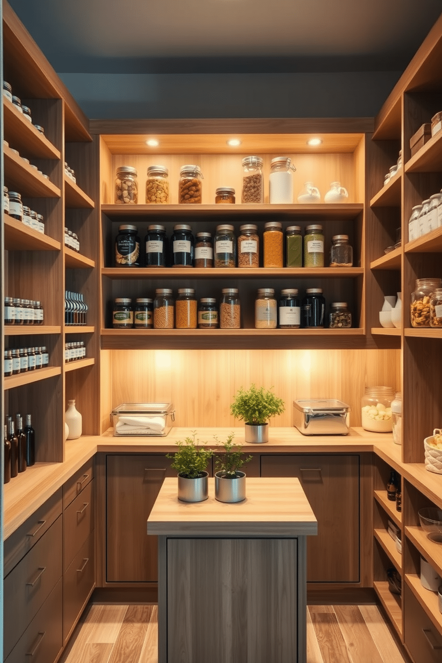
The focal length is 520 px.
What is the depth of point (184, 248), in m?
2.924
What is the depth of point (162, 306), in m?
2.949
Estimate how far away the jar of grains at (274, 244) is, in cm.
291.6
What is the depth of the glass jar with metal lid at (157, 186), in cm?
293.0
